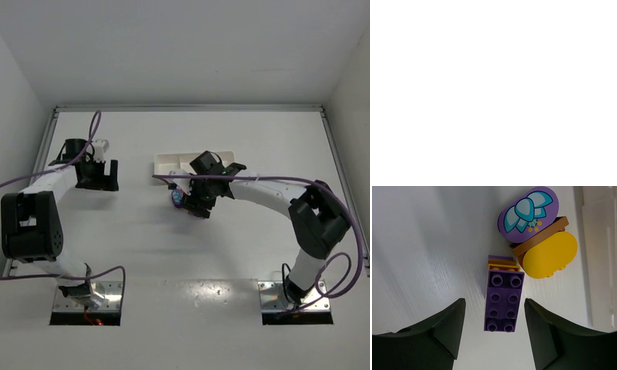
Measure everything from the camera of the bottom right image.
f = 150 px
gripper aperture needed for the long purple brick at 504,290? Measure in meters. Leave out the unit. 0.030
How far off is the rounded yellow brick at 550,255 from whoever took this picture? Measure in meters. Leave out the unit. 0.162
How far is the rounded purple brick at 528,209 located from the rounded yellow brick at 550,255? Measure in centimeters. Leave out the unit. 5.3
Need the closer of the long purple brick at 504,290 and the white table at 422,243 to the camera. long purple brick
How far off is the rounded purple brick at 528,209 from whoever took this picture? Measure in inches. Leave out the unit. 5.7
